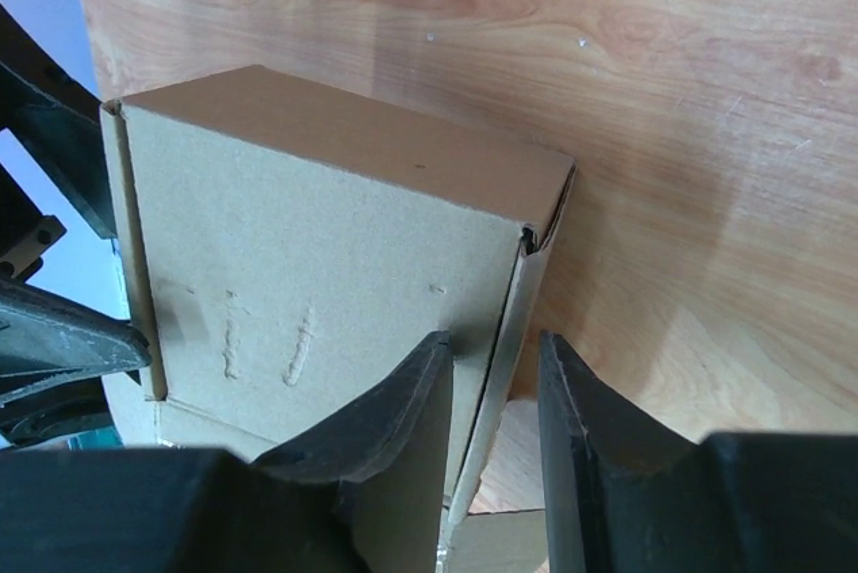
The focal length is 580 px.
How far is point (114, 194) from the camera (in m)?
0.152
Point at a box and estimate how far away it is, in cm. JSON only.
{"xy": [339, 222], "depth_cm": 14.0}
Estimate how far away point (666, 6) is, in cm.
14.2
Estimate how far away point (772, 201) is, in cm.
13.5
